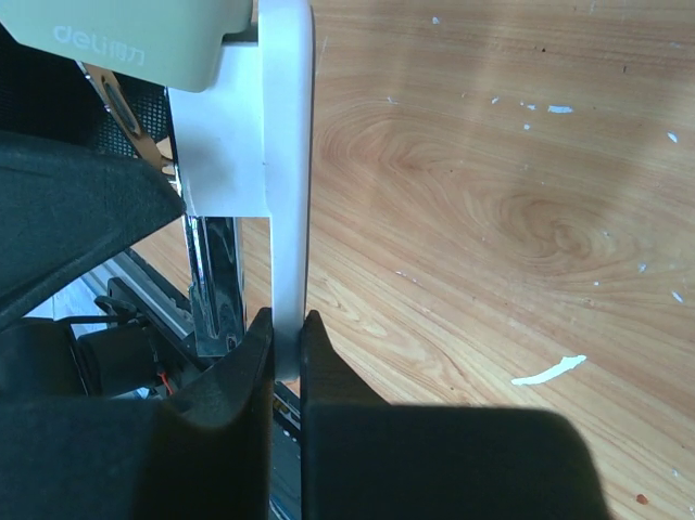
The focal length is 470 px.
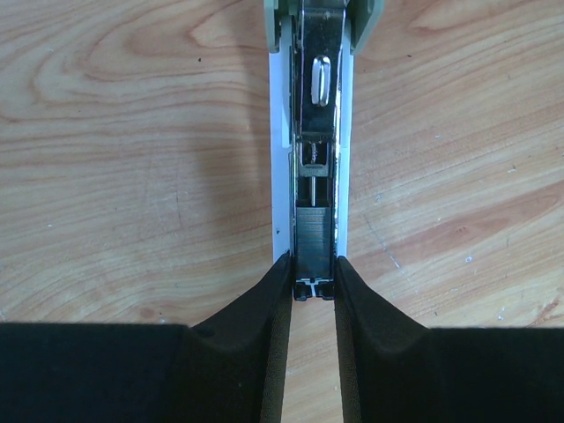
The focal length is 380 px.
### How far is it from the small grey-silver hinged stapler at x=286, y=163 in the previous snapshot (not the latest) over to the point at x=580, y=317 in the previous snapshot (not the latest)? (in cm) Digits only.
14.9

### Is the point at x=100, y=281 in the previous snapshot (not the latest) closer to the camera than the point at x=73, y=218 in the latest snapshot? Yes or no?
no

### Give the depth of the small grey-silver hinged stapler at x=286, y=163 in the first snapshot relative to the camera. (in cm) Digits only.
9.4

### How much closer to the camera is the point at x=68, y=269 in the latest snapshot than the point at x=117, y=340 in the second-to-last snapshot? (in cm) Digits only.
24.9

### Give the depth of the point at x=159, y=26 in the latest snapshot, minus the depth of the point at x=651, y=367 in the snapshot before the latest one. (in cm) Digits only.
-4.2

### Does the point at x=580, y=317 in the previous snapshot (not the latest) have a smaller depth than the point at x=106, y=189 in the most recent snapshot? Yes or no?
no

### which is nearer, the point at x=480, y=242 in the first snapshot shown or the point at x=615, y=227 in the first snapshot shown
point at x=615, y=227 in the first snapshot shown

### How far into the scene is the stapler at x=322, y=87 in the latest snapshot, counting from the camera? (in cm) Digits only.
11.4

